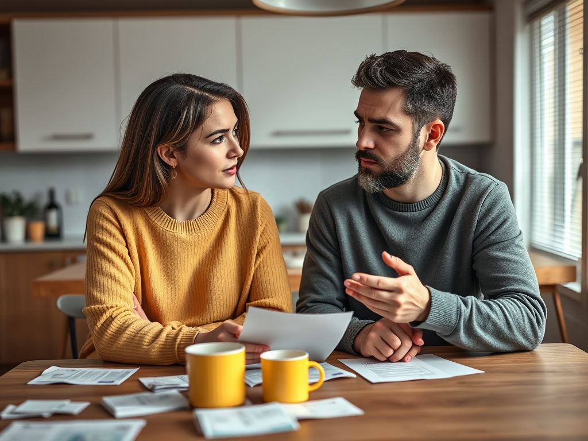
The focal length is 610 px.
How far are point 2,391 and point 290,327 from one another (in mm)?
549

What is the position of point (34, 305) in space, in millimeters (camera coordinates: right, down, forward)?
(-1577, 514, 3701)

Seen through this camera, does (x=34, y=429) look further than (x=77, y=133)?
No

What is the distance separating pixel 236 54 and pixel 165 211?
2.36 meters

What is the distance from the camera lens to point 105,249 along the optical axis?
4.86ft

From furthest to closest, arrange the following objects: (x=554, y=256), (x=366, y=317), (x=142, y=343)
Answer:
(x=554, y=256)
(x=366, y=317)
(x=142, y=343)

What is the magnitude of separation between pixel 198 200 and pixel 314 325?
2.11 ft

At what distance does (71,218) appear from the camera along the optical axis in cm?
419

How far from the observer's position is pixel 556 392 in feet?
3.51

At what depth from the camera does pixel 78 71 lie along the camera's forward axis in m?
3.74

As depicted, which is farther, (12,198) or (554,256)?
(12,198)

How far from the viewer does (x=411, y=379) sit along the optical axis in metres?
1.15

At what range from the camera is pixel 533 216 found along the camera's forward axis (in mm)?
3518

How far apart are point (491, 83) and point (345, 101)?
93cm

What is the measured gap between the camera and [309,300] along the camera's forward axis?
1574 mm

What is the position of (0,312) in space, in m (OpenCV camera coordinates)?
(-1.79, 0.56, 3.71)

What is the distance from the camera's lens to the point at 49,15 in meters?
3.73

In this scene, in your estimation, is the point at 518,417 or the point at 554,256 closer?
the point at 518,417

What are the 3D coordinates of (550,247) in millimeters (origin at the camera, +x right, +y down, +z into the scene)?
(1371, 142, 3254)

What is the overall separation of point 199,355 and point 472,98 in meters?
3.26

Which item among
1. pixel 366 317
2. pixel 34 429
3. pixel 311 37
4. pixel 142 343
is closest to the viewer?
pixel 34 429

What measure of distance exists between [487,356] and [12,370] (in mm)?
1018

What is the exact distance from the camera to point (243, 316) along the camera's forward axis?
154cm
